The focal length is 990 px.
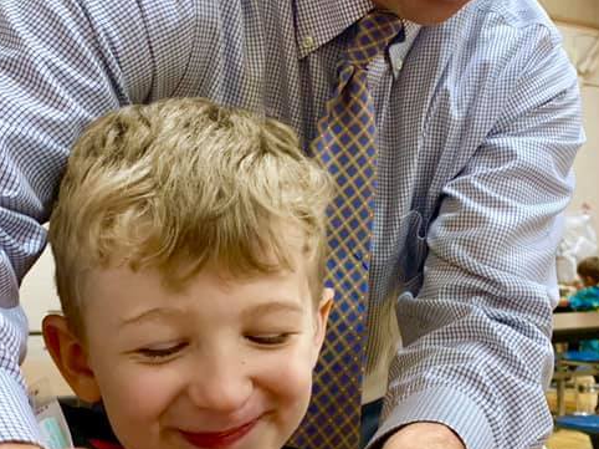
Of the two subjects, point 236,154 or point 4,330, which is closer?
point 4,330

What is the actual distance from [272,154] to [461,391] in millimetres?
290

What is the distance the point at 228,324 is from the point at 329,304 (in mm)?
204

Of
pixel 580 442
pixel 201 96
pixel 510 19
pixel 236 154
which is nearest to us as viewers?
pixel 236 154

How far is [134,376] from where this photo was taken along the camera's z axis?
76cm

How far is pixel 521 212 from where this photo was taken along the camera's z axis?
110 cm

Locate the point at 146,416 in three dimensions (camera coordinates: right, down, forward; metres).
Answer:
(-0.12, 0.15, 0.78)

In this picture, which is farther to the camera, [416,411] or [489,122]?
[489,122]

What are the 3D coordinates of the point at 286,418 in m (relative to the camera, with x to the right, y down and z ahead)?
(-0.01, 0.16, 0.84)

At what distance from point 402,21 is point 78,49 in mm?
371

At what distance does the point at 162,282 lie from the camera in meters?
0.75

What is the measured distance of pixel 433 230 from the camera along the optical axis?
1093mm

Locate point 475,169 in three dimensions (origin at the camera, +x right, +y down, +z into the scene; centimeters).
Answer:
(20, -6, 113)

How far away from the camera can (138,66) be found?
3.06 feet

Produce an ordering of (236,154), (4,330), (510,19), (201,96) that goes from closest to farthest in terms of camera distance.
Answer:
(4,330) → (236,154) → (201,96) → (510,19)

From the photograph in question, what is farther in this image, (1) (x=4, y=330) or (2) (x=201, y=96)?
(2) (x=201, y=96)

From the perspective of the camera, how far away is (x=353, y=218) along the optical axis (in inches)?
40.9

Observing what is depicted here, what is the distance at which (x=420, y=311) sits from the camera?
1.07 meters

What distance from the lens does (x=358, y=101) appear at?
1059 millimetres

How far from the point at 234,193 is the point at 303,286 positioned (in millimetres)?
103

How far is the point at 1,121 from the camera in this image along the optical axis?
79 cm

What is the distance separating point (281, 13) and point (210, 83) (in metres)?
0.11

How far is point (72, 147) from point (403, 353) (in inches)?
15.9
